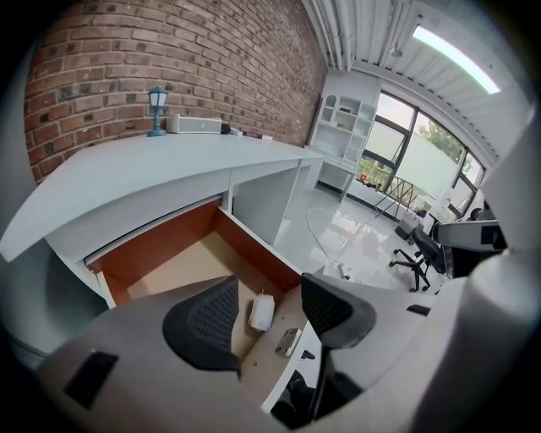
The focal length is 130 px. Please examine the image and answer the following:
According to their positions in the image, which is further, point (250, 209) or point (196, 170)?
point (250, 209)

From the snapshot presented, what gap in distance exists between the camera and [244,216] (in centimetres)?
106.4

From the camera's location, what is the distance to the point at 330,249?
115.5 centimetres

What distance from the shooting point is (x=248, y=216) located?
1.05 m

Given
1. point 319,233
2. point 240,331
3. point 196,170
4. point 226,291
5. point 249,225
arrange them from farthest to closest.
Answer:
point 319,233 > point 249,225 > point 240,331 > point 196,170 > point 226,291

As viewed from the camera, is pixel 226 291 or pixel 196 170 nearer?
pixel 226 291

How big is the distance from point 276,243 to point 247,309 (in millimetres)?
835

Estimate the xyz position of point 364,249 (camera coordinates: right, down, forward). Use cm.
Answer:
(111.7, 40.5, 126.6)

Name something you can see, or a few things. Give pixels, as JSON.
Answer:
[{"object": "metal plate", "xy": [287, 342]}]

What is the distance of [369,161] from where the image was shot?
237.1cm

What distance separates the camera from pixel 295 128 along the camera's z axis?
1.69 metres

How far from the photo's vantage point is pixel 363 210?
229.7 centimetres

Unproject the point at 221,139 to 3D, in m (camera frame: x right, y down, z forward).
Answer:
(-0.161, -0.257, 0.384)

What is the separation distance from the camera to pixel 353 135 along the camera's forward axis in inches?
75.44

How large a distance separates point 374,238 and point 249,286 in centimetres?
199.6

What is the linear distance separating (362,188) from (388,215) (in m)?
0.98

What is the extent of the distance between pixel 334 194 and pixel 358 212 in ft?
2.12

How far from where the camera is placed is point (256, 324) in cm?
20.6
